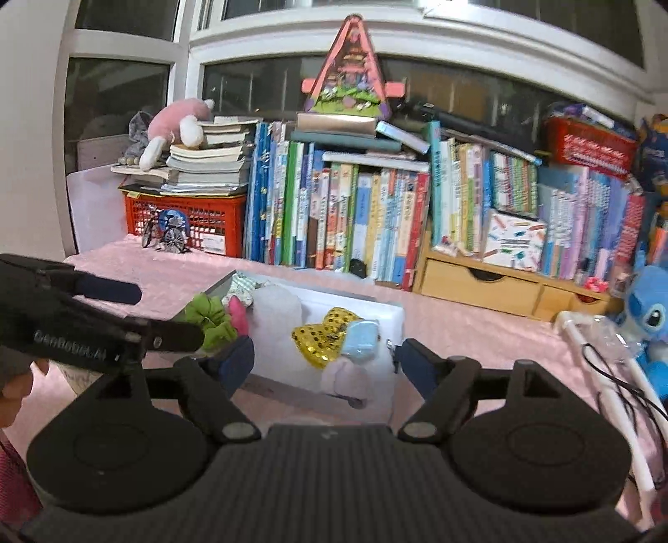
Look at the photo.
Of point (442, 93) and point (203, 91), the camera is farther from point (203, 91).
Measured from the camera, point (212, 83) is 81.2 centimeters away.
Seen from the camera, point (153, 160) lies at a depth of 57.7 centimeters.
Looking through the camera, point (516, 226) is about 49.7 centimeters away.
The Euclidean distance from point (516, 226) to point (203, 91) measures 93.2 centimeters.
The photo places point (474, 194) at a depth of 55.6 centimeters.
